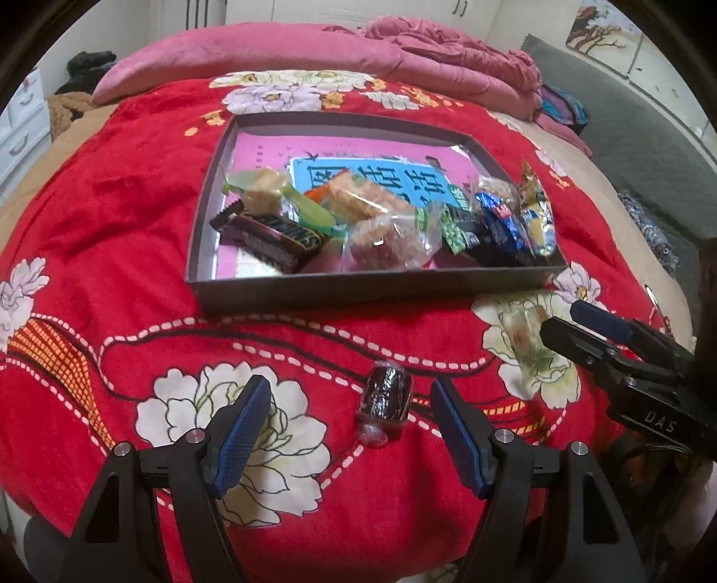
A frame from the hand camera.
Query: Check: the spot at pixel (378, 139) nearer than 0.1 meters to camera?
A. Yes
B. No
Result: B. No
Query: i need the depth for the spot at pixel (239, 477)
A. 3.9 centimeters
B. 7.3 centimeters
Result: B. 7.3 centimeters
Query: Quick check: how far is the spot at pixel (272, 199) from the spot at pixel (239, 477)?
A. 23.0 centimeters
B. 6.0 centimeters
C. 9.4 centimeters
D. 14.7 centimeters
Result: D. 14.7 centimeters
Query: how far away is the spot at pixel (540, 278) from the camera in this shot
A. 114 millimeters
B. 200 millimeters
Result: B. 200 millimeters
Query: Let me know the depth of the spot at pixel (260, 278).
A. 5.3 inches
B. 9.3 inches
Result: A. 5.3 inches
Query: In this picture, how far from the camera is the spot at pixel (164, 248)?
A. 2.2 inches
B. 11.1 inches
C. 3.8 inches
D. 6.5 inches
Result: D. 6.5 inches
